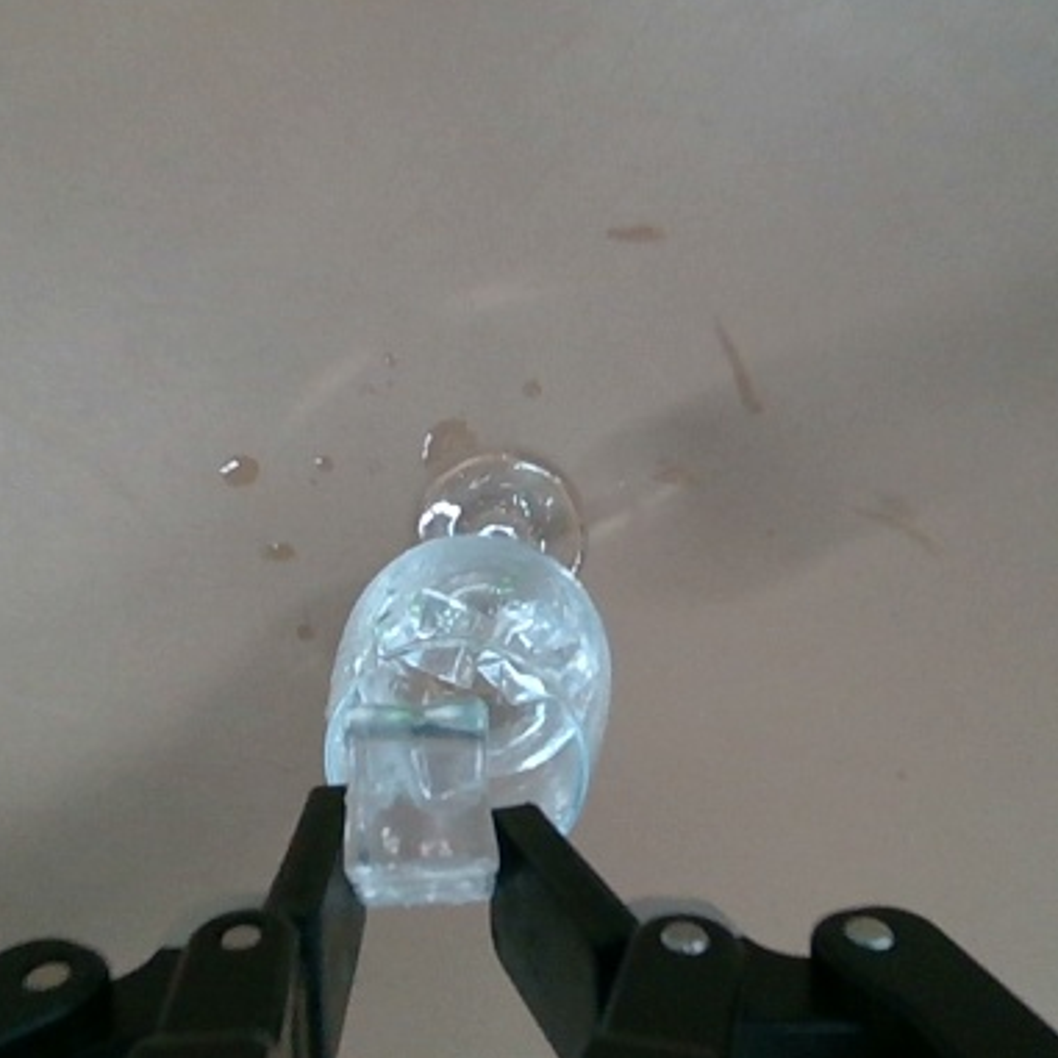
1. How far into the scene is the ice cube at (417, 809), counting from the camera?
Looks like 14.4 cm.
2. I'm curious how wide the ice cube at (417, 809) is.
About 2.0 cm.
